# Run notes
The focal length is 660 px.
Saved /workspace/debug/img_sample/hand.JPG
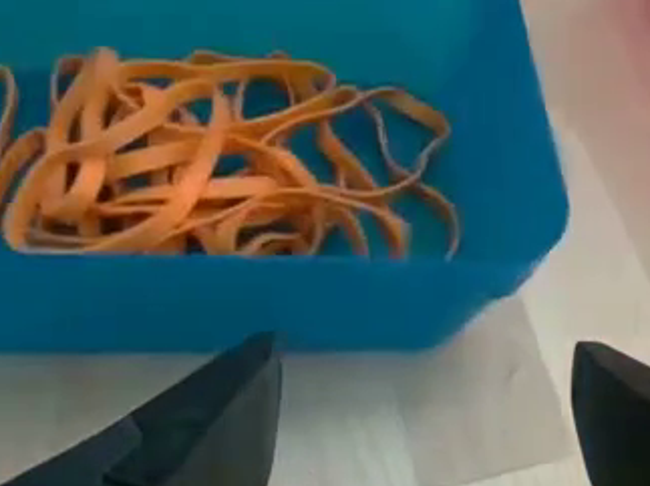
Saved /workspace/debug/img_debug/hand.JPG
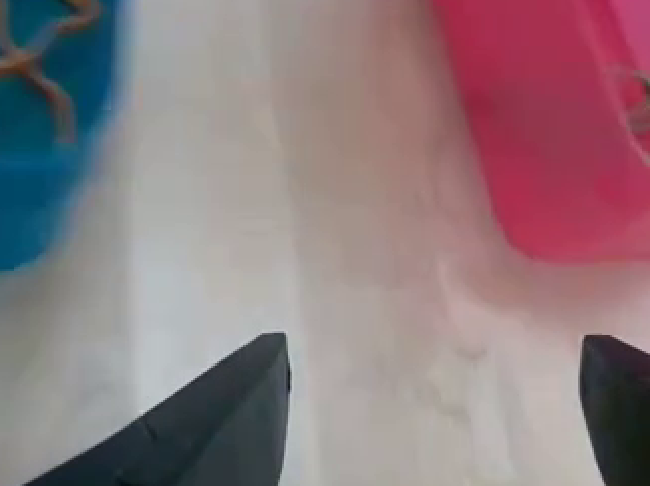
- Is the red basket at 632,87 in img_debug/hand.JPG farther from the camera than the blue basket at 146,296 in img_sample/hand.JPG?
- yes
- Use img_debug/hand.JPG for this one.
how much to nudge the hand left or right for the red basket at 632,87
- right by 10.8 centimeters
